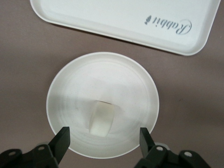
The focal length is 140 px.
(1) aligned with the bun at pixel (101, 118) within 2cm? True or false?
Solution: True
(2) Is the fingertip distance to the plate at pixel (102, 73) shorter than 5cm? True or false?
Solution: False
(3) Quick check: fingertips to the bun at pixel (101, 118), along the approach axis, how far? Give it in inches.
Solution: Approximately 2.5in.
